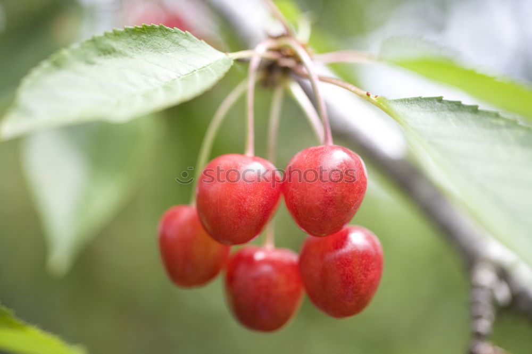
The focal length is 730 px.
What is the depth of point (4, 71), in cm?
29.0
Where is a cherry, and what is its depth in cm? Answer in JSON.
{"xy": [341, 270], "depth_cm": 17.2}
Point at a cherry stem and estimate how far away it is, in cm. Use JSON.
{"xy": [272, 149], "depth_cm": 21.4}
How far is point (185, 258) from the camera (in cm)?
18.9
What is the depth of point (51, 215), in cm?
23.5
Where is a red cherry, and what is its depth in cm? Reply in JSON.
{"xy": [324, 188], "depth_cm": 15.7}
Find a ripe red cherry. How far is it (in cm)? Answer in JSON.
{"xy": [238, 197], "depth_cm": 16.3}
